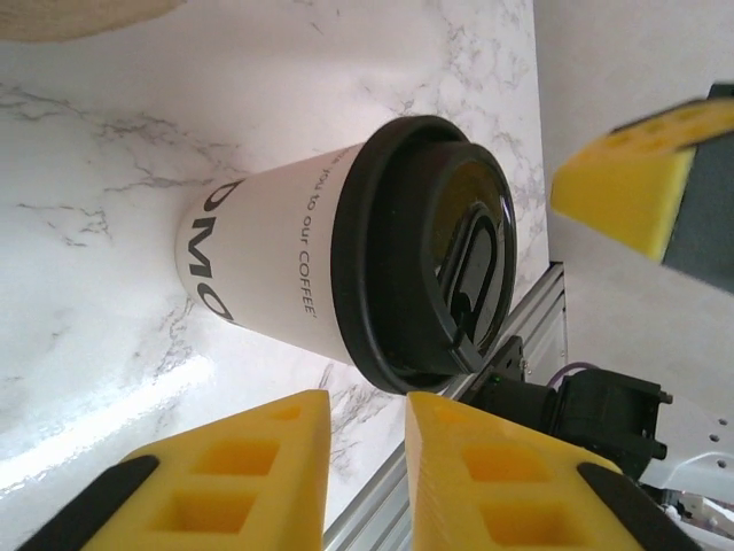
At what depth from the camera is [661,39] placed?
0.520m

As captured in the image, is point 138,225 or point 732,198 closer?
point 732,198

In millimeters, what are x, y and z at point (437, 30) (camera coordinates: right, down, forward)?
(57, -191, 351)

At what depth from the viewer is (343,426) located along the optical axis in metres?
0.284

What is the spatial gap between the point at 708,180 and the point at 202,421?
0.693ft

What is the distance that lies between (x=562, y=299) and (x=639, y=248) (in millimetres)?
587

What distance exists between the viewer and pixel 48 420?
0.156 m

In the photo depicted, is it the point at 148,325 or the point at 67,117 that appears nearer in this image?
the point at 67,117

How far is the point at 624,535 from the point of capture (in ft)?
0.163

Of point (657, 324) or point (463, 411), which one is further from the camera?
point (657, 324)

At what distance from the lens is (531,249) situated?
0.559m

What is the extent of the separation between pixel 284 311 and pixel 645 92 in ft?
1.956

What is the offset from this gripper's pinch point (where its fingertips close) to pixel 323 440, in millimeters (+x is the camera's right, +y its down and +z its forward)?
(-9, 2, -10)

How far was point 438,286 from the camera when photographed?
11.6 centimetres

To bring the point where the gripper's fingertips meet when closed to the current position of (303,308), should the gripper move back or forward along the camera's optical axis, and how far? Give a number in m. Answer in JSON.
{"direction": "forward", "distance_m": 0.035}

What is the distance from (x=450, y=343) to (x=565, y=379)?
34.4 centimetres

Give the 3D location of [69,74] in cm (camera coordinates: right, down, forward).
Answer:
(-10.3, -7.0, 15.5)

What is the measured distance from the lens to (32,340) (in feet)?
0.494

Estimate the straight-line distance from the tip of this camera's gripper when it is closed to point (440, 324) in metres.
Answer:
0.032

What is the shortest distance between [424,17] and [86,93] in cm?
26.2

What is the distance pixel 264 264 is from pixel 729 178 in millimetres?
139

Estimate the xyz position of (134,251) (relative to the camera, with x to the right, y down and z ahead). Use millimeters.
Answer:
(-91, -9, 176)

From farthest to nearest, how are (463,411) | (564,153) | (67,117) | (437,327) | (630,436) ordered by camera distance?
(564,153)
(630,436)
(67,117)
(437,327)
(463,411)

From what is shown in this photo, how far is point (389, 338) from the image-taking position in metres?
0.123

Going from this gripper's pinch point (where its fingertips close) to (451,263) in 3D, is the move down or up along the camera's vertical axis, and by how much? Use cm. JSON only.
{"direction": "up", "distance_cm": 3.2}

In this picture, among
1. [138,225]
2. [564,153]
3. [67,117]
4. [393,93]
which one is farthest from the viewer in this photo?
[564,153]

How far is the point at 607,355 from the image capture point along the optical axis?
689 millimetres
